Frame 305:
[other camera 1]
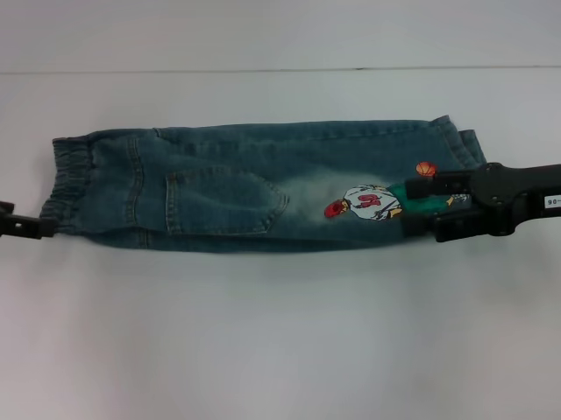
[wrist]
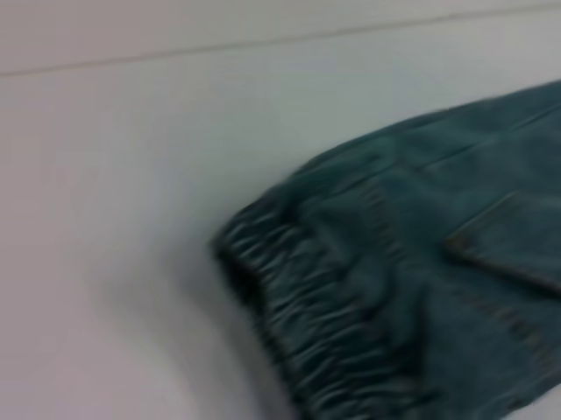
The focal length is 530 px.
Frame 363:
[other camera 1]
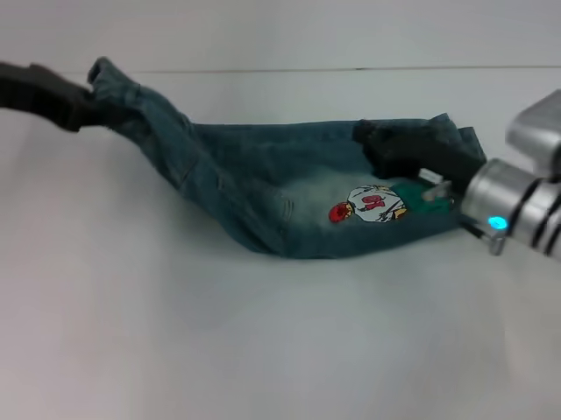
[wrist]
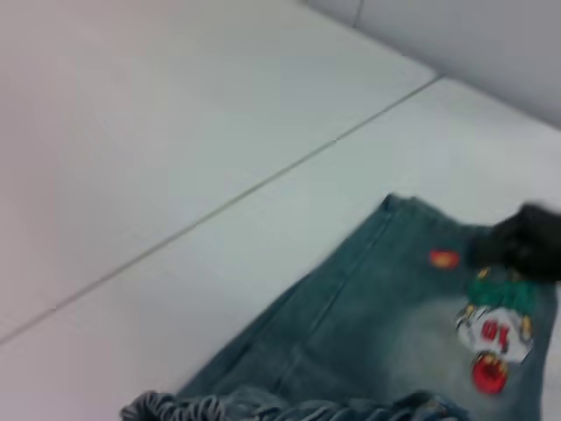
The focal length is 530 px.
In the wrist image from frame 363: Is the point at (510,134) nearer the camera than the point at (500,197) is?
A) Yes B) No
B)
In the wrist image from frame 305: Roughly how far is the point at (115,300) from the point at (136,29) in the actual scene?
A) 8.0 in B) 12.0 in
A)
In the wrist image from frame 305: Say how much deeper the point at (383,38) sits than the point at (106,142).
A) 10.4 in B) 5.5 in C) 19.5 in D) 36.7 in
B)
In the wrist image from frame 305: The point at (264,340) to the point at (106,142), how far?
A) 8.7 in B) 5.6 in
B)
